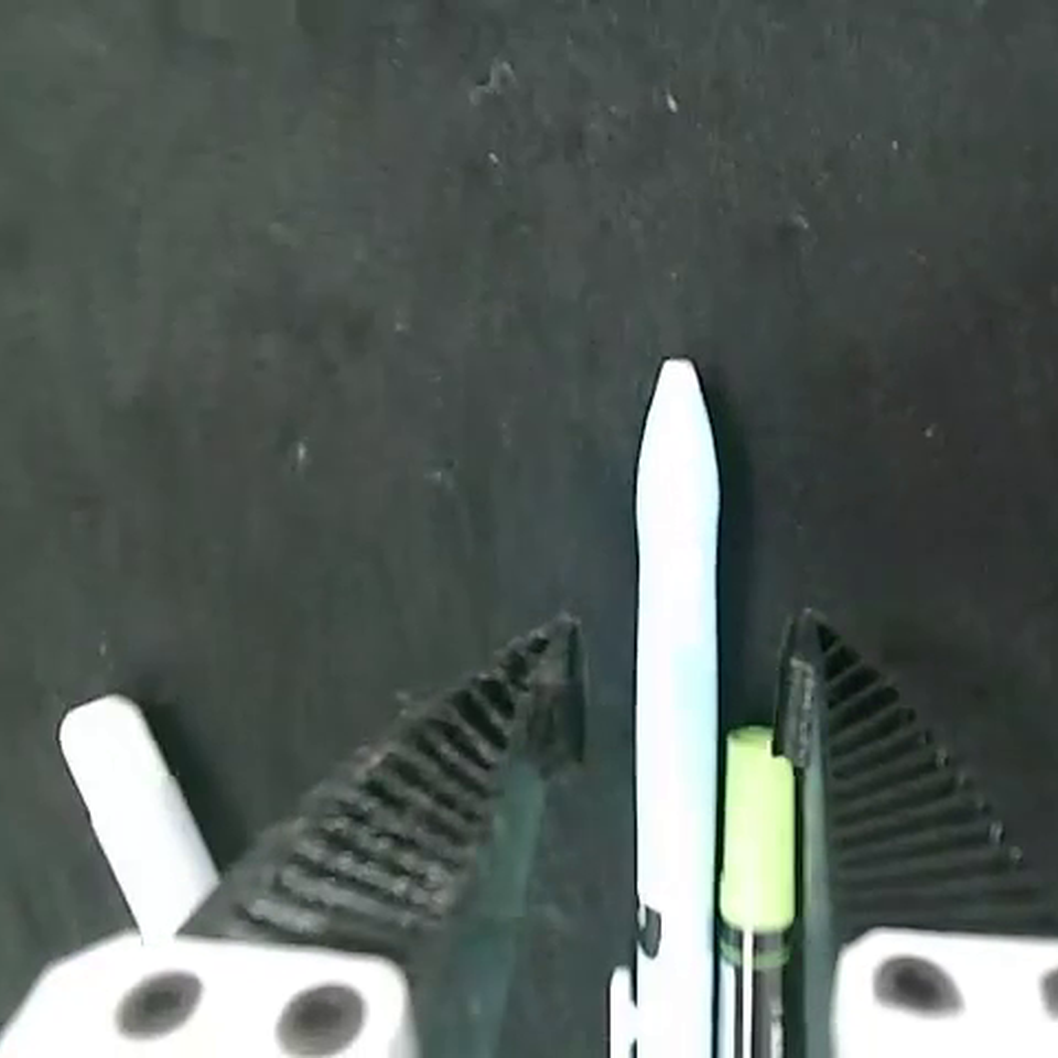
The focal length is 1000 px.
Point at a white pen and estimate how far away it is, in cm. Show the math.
Location: (666, 1019)
Opposite edges: (635, 708), (716, 710)
Size in the image = sqrt((716 - 635)**2 + (710 - 708)**2) = 81 px
Real size ~ 1.1 cm
Distance from the camera = focal length * real size / size in the image = 1000 * 1.1 / 81 = 13.6 cm
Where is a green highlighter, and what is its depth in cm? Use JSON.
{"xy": [754, 893], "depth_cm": 13.8}
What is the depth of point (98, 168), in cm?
14.8
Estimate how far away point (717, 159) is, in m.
0.136
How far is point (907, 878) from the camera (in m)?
0.089
